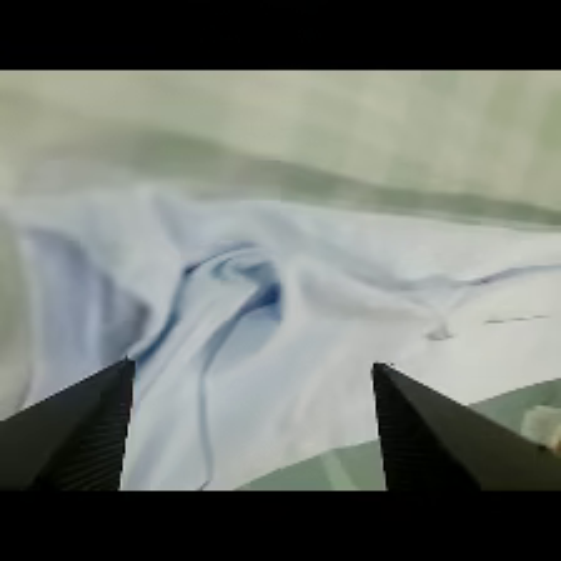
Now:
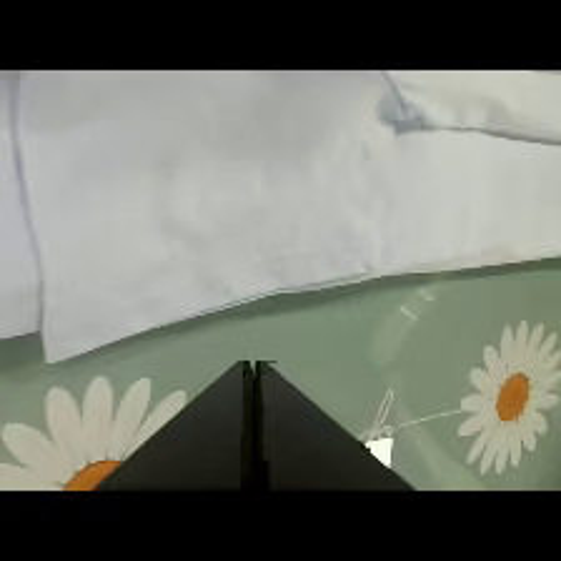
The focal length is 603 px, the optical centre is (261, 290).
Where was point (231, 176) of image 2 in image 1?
[301, 377]
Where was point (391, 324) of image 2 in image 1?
[367, 462]
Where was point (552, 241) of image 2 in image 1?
[484, 391]
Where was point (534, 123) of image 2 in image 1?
[501, 313]
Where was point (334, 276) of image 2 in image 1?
[342, 435]
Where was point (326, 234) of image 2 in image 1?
[347, 407]
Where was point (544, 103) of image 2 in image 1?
[512, 299]
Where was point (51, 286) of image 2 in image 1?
[160, 471]
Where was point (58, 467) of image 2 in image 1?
out of view
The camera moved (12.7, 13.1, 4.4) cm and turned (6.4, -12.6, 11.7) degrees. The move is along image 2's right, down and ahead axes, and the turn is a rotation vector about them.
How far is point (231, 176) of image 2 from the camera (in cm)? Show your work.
In image 1: (301, 377)
Lens distortion: small
With the camera's turn undone = (301, 377) rotated by (-6.4, 12.6, -11.7) degrees = (466, 428)
Shift in y = 428 - 176 = 252 px
Pixels from centre = 428 - 290 = 138 px
Depth = (focal length × move down - pixels from centre × move ahead) / shift = (603 × 13.1 - 138 × 4.4) / 252 = (7899.3 - 607.2) / 252 = 7292.1 / 252 = 28.9 cm
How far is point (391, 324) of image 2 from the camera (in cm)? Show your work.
In image 1: (367, 462)
Lens distortion: small
With the camera's turn undone = (367, 462) rotated by (-6.4, 12.6, -11.7) degrees = (563, 510)
Shift in y = 510 - 324 = 186 px
Pixels from centre = 510 - 290 = 220 px
Depth = (focal length × move down - pixels from centre × move ahead) / shift = (603 × 13.1 - 220 × 4.4) / 186 = (7899.3 - 968) / 186 = 6931.3 / 186 = 37.3 cm
